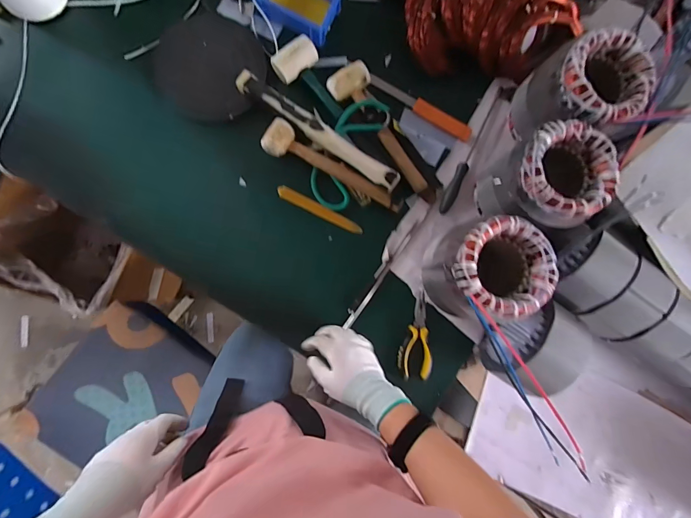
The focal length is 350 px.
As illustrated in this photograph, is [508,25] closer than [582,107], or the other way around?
[582,107]

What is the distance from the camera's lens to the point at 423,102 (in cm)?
66.7

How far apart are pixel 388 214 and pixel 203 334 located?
1.017 m

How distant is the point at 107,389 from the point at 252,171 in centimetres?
65.7

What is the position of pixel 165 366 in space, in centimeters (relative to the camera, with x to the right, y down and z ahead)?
(-44.9, 26.8, 87.7)

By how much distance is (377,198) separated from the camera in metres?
0.626

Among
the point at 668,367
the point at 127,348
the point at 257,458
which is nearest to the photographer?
the point at 257,458

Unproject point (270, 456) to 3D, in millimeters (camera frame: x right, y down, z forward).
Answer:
(-80, 210, 374)

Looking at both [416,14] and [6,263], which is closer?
[416,14]

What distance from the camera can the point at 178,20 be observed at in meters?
0.641

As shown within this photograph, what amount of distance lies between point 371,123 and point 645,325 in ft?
1.844

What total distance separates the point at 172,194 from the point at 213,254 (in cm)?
12.6

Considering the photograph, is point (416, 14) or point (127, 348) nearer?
point (416, 14)

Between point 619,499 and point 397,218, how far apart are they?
64.9 centimetres

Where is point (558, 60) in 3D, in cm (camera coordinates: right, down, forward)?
(33.7, -31.5, 55.8)

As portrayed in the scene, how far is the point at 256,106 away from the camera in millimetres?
617

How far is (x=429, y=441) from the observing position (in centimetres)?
42.9

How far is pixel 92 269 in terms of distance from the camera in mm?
1197

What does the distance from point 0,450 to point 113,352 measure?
0.305 meters

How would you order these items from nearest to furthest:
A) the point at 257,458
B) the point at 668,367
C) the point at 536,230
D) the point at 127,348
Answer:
the point at 257,458 < the point at 536,230 < the point at 668,367 < the point at 127,348

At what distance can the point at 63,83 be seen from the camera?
617 mm

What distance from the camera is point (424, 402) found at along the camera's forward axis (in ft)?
2.002

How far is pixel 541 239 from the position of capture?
19.11 inches
